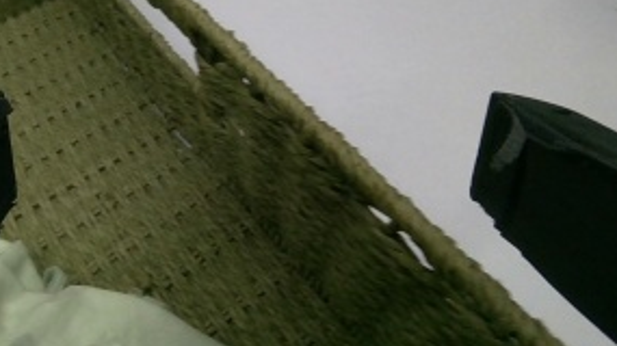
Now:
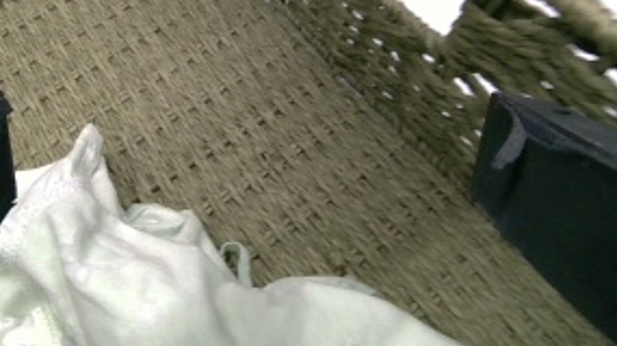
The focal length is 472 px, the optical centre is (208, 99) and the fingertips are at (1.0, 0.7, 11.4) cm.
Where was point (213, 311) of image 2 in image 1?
out of view
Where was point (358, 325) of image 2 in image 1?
[123, 322]
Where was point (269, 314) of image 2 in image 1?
[40, 308]
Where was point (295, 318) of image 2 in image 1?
[64, 313]
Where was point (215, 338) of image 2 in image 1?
out of view
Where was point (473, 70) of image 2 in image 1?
[219, 108]
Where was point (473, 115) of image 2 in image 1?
[239, 151]
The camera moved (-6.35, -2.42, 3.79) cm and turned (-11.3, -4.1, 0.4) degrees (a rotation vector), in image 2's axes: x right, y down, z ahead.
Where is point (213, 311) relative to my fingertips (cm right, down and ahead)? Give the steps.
Match in image 1: out of view, so can't triangulate
Estimated depth: about 14.1 cm
Right of the camera = (x - centre x) * depth / focal length = (213 - 208) * 14.1 / 472 = 0.1 cm
Down from the camera = (y - centre y) * depth / focal length = (311 - 99) * 14.1 / 472 = 6.3 cm
Offset = (right, down, depth) - fingertips = (0.1, 6.3, 14.1) - (1.0, 0.7, 11.4) = (-0.9, 5.6, 2.7) cm
Would closing now pinch that exact spot? no
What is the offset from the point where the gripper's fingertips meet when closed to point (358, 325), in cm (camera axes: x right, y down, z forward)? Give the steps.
Match in image 1: (123, 322)
Lens distortion: small
With the camera's turn undone = (123, 322) rotated by (11.3, 4.1, -0.4) degrees = (163, 215)
Disparity in x = 163 - 358 = -195 px
Pixels from centre = 163 - 208 = -45 px
Depth = (focal length * move right - pixels from centre * move ahead) / disparity = (472 * (-6.35) - (-45) * 3.79) / (-195) = (-2997.2 - (-170.55)) / (-195) = -2826.65 / (-195) = 14.5 cm
Right of the camera = (x - centre x) * depth / focal length = (358 - 208) * 14.5 / 472 = 4.6 cm
Down from the camera = (y - centre y) * depth / focal length = (325 - 99) * 14.5 / 472 = 6.9 cm
Offset = (right, down, depth) - fingertips = (4.6, 6.9, 14.5) - (1.0, 0.7, 11.4) = (3.6, 6.2, 3.1) cm
Would closing now pinch that exact spot? no
